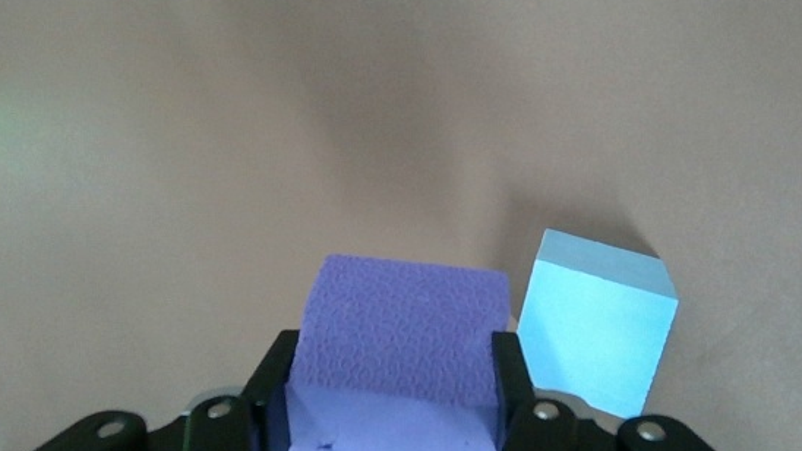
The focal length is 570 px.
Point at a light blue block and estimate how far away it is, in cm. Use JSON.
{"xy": [600, 319], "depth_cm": 24.4}
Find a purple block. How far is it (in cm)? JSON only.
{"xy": [398, 327], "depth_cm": 15.4}
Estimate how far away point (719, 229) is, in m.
0.28
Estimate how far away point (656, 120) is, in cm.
28.2
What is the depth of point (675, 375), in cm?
29.7
